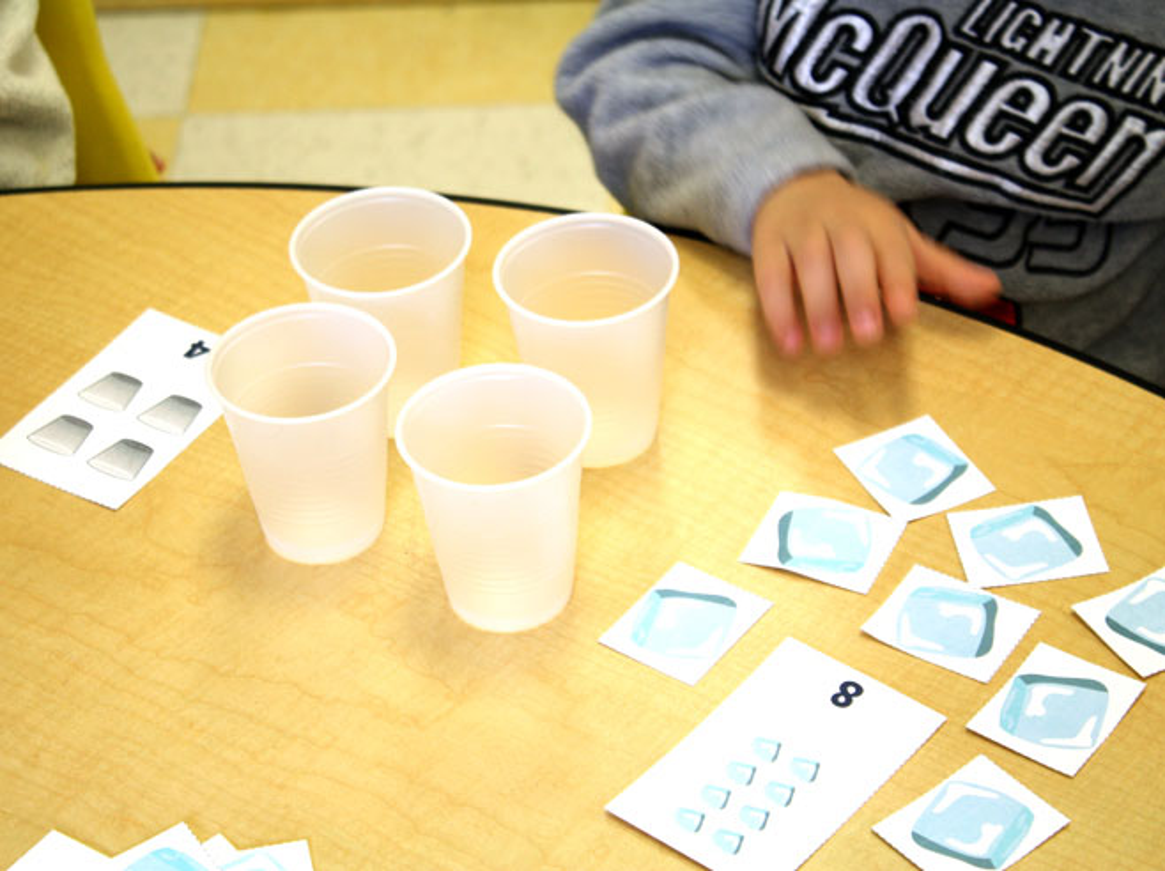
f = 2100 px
Work out how far the plastic cup rim @ x=478, y=372 is from the clear plastic cup @ x=500, y=487. [inches] Just the number. 2.4
At what distance from the camera does the plastic cup rim @ x=478, y=372 appear (inches)? Just the number. 29.9
Quick one: how much further out is the spot at pixel x=875, y=6 than the clear plastic cup @ x=500, y=487 (inches)? Just the number. 11.2
How far off is the ice cube picture card @ x=951, y=624 from whoever took this picture (inches)? Just the number. 30.2
